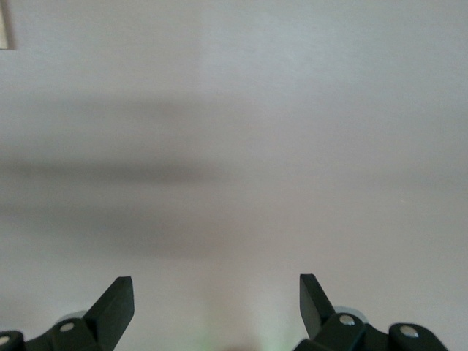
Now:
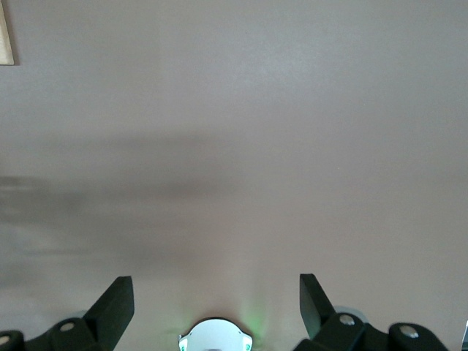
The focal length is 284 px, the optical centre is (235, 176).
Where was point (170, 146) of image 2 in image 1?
[204, 165]
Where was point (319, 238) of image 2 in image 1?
[367, 278]
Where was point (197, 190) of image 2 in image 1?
[231, 218]
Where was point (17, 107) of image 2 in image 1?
[10, 104]
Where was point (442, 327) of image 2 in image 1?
out of view
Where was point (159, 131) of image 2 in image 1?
[191, 146]
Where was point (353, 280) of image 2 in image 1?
hidden
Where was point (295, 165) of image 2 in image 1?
[353, 196]
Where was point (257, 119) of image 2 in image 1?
[315, 139]
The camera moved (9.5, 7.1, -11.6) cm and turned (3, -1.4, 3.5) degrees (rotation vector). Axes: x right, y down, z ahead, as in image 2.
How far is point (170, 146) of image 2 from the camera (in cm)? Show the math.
Same point in image 1: (204, 165)
Lens distortion: small
Without the rotation = (204, 165) rotated by (-3, 1.4, -3.5) degrees = (211, 182)
Parallax in x = 211 - 170 = 41 px
Pixels from centre = 211 - 235 = -24 px
Depth = (focal length * move right - pixels from centre * move ahead) / parallax = (284 * 9.5 - (-24) * (-11.6)) / 41 = (2698 - 278.4) / 41 = 2419.6 / 41 = 59.0 cm
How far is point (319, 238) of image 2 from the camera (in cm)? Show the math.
Same point in image 1: (367, 278)
Lens distortion: small
Without the rotation = (367, 278) rotated by (-3, 1.4, -3.5) degrees = (385, 288)
Parallax in x = 385 - 319 = 66 px
Pixels from centre = 385 - 235 = 150 px
Depth = (focal length * move right - pixels from centre * move ahead) / parallax = (284 * 9.5 - 150 * (-11.6)) / 66 = (2698 - (-1740)) / 66 = 4438 / 66 = 67.2 cm
